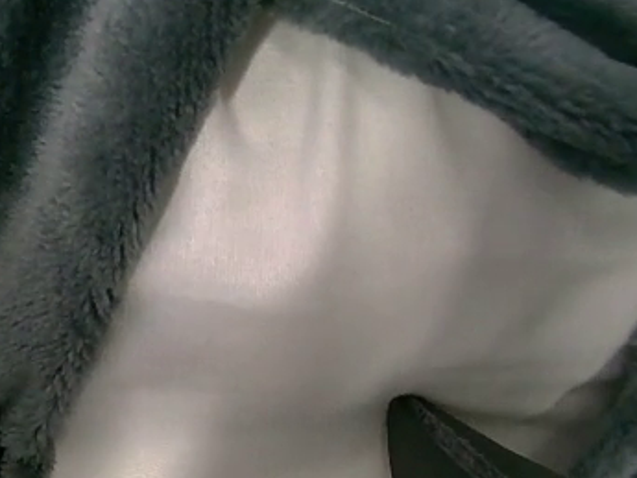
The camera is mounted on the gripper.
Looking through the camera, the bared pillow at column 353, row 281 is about 13.3 cm away.
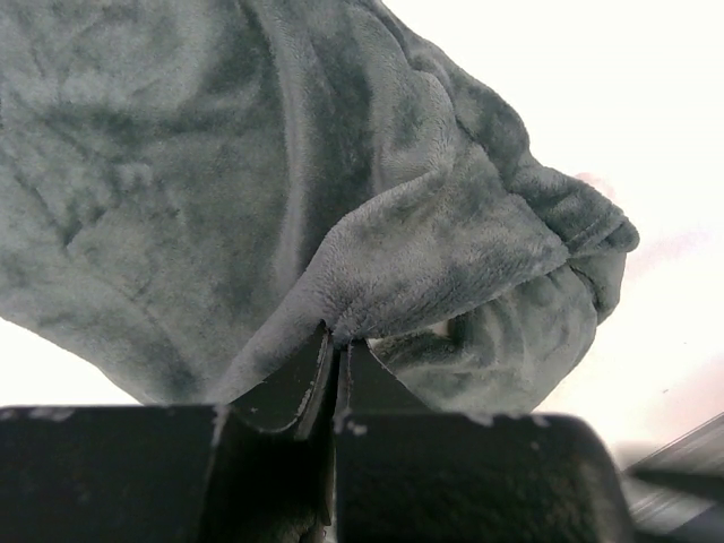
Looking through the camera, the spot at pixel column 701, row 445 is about 48.3 cm away.
